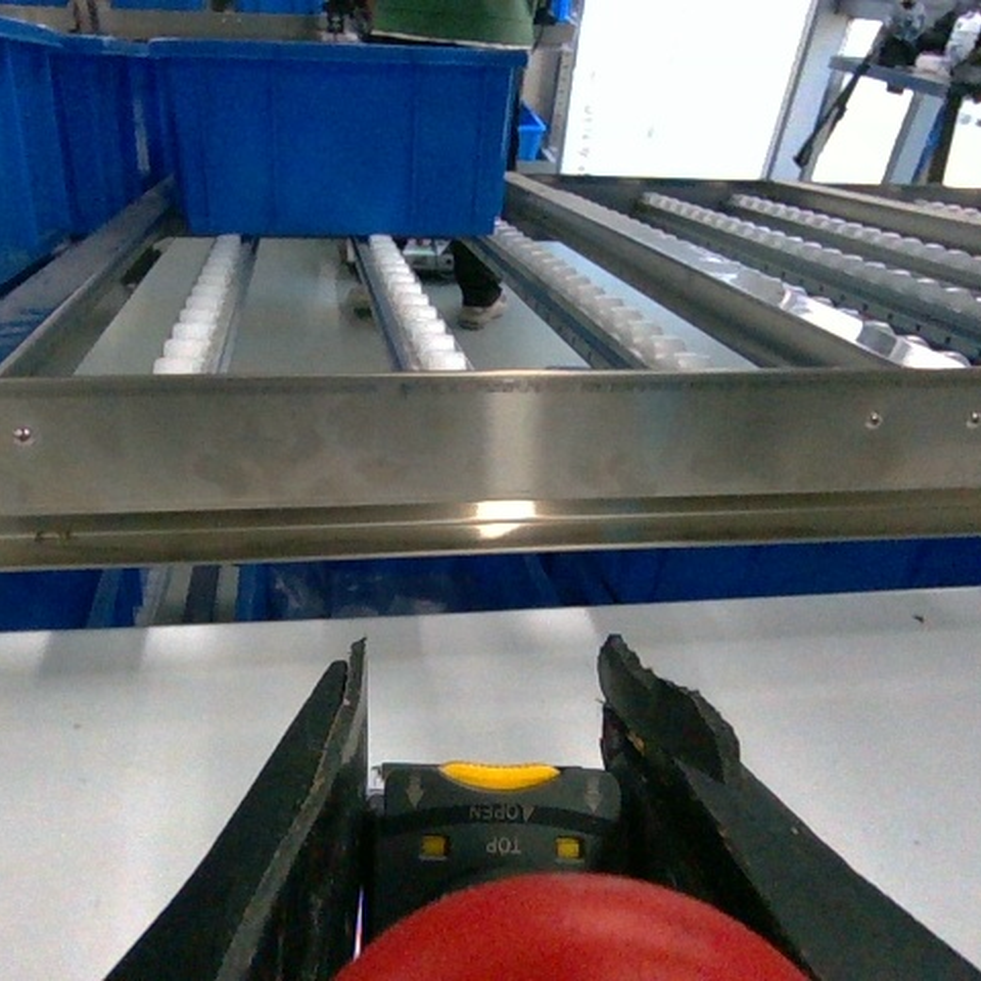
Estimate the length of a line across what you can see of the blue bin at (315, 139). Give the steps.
Real span ≈ 31.7 cm
Opposite edges: (176, 136), (505, 144)
Span in pixels = √((505 − 176)² + (144 − 136)²) = 329 px
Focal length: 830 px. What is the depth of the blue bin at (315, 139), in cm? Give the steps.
Depth = focal length × real span ÷ span in pixels = 830 × 31.7 ÷ 329 = 80.0 cm
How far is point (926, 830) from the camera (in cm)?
39.8
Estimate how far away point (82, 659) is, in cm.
45.6
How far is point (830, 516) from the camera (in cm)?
43.5
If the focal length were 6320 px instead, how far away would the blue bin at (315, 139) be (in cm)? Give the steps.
Depth = focal length × real span ÷ span in pixels = 6320 × 31.7 ÷ 329 = 608.9 cm
